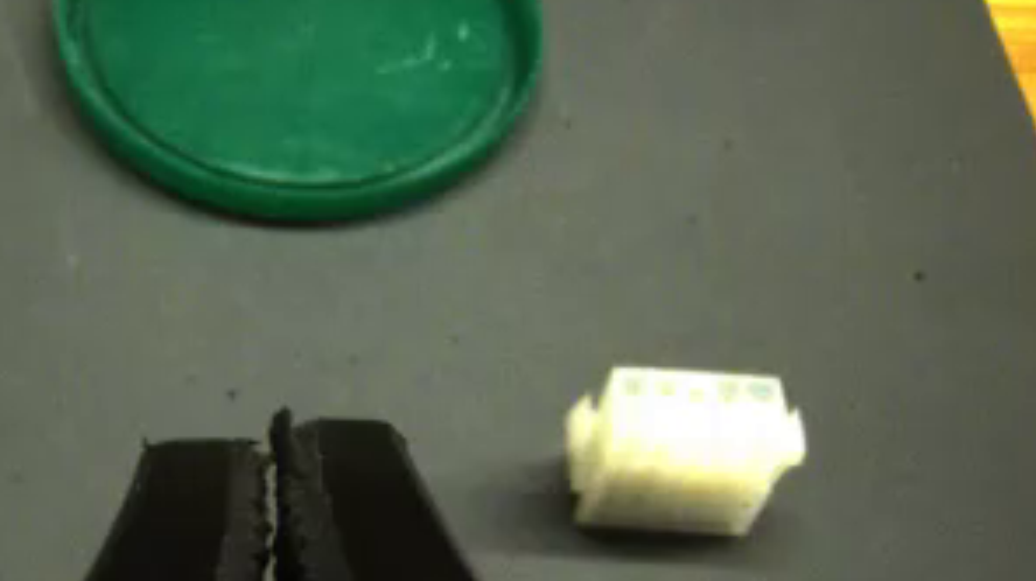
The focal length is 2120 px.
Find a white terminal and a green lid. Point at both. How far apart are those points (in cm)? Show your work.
White terminal: pixel (677, 449), depth: about 29.6 cm
Green lid: pixel (299, 36), depth: about 36.7 cm
Gap in the image plane: about 8.4 cm
Depth gap = 36.7 - 29.6 = 7.1 cm
Total distance = sqrt(gap in the image plane^2 + depth gap^2) = sqrt(8.4^2 + 7.1^2) = 11.0 cm
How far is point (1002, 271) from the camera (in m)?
0.35
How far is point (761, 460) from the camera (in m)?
0.30
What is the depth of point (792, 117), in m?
0.37
